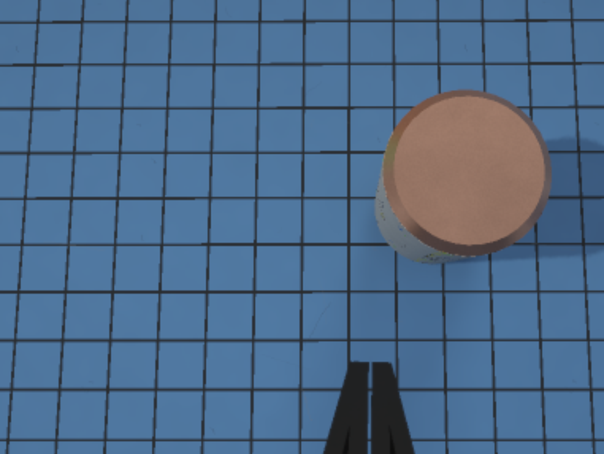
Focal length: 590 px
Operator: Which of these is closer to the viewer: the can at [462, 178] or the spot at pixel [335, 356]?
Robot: The can at [462, 178]
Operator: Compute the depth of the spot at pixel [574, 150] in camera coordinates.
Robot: 33.6 centimetres
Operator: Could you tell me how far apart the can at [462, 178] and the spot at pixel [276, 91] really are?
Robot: 16.9 centimetres
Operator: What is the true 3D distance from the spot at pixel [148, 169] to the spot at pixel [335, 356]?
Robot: 15.6 centimetres
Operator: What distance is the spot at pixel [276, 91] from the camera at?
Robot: 35.6 centimetres
